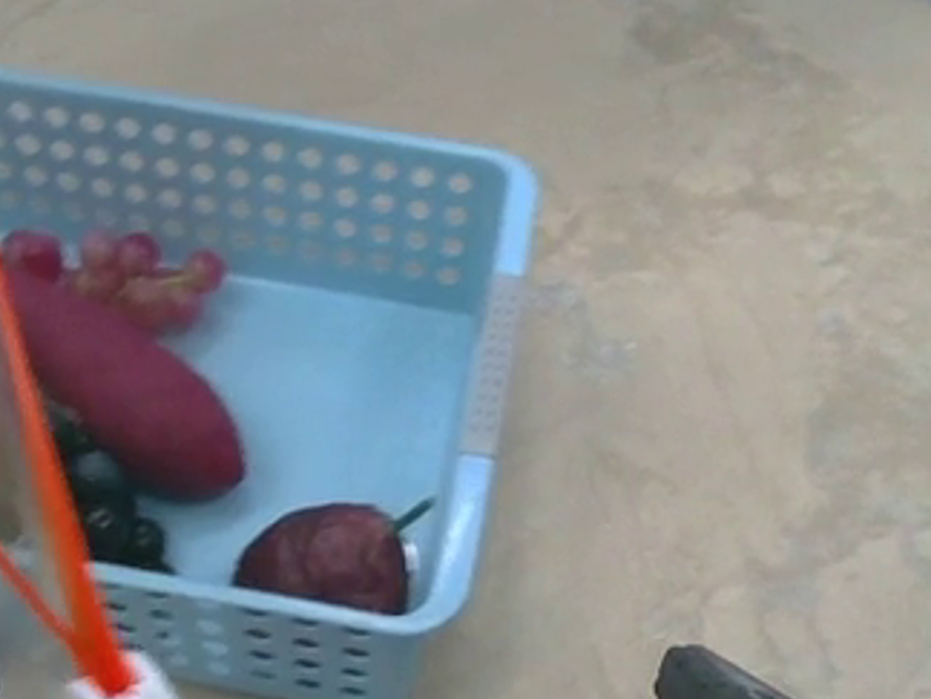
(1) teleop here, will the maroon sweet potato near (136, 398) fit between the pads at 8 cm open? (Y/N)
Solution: Y
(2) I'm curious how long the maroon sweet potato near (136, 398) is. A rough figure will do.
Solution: 11 cm
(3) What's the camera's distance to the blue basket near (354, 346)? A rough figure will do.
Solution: 47 cm
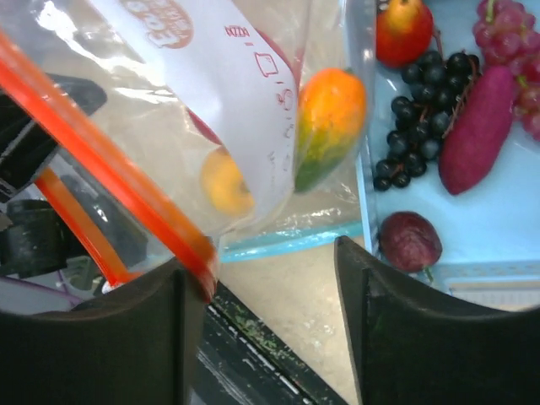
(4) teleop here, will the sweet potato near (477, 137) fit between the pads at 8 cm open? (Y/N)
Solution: Y
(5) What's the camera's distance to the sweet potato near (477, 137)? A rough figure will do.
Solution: 28 cm
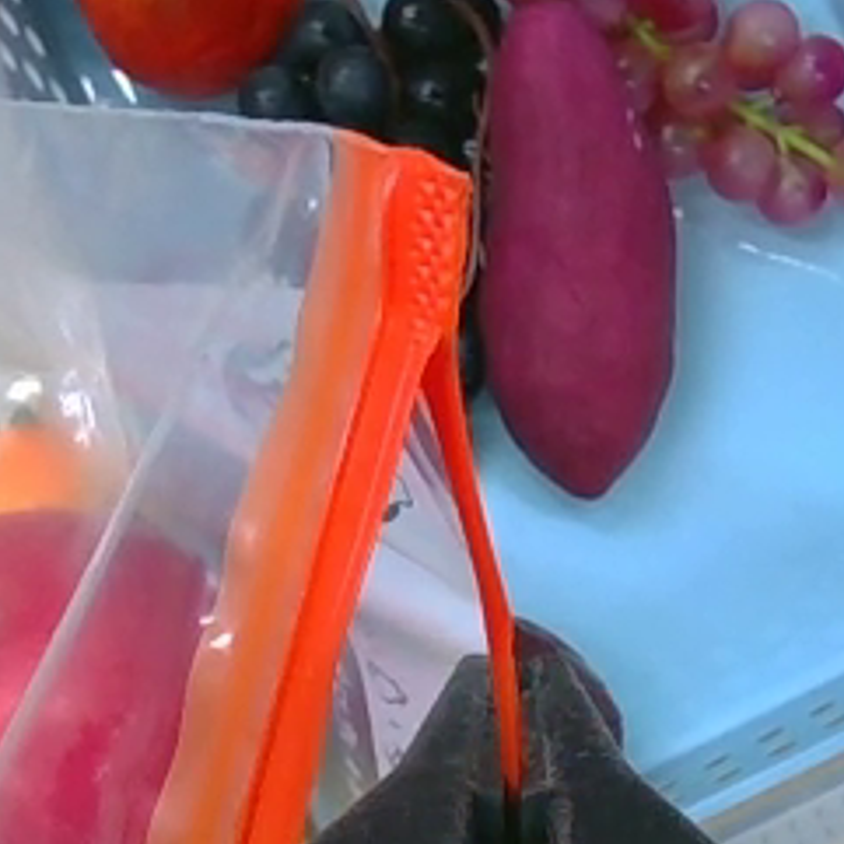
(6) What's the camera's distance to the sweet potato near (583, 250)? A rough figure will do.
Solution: 31 cm
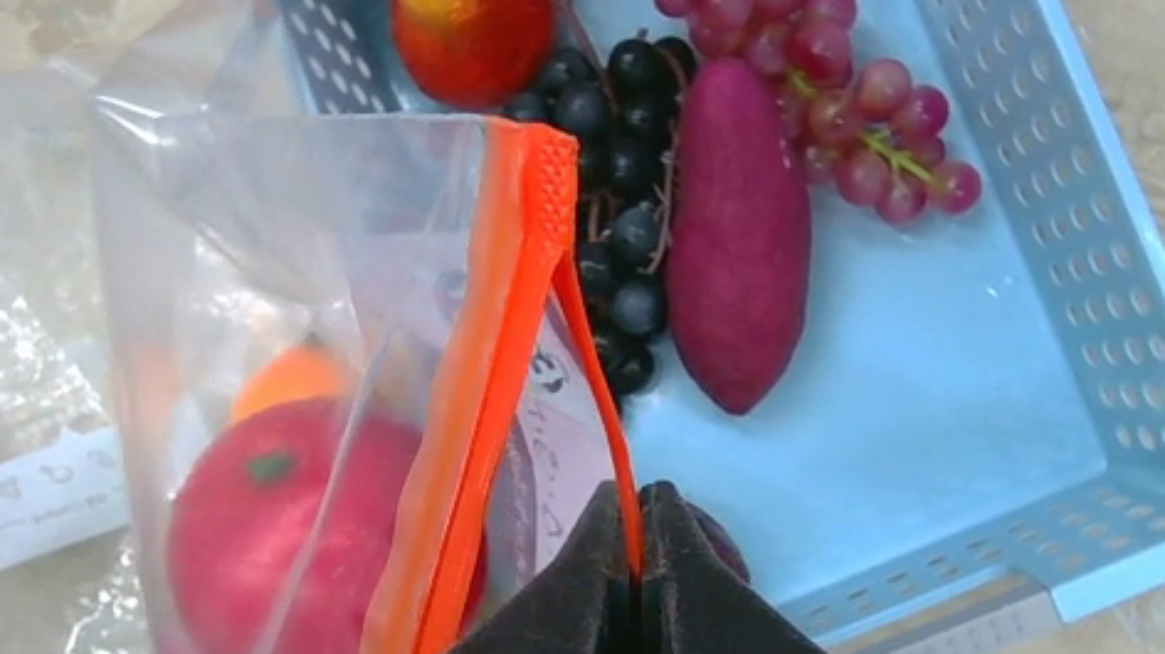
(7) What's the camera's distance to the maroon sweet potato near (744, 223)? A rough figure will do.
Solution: 30 cm
